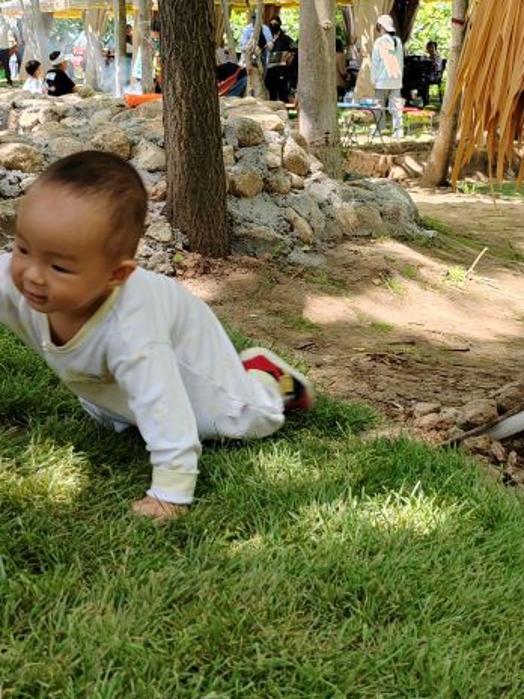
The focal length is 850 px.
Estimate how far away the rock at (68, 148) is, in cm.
528.5
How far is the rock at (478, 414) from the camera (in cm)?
272.1
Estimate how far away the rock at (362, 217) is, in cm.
550.8
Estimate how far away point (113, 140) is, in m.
5.238
